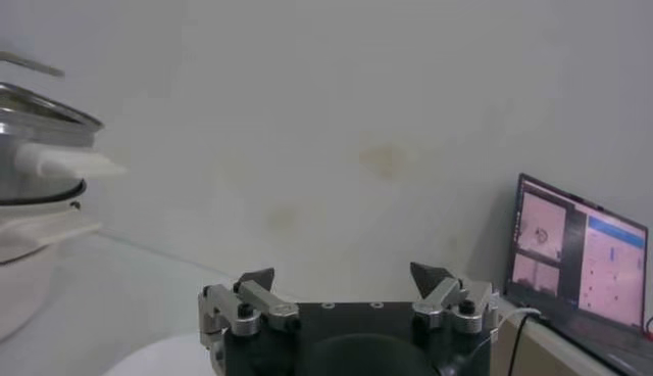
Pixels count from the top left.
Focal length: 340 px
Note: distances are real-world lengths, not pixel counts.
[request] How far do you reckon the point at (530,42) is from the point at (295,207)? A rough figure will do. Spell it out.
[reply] fifty-nine centimetres
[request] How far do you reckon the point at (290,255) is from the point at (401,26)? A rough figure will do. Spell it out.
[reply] fifty centimetres
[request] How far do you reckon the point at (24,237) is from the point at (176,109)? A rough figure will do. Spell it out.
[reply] forty centimetres
